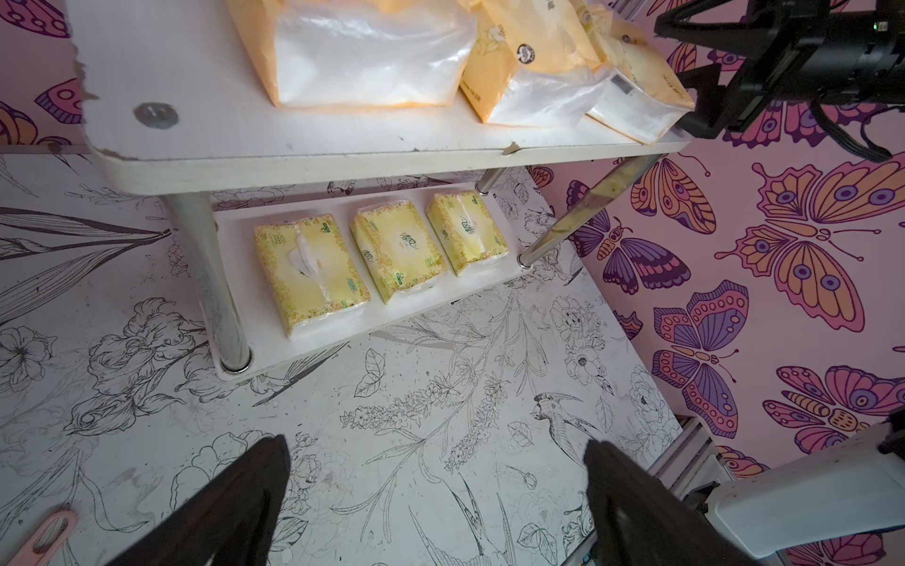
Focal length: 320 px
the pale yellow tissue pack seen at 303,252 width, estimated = 9.2 cm
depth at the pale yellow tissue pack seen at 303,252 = 36.1 cm
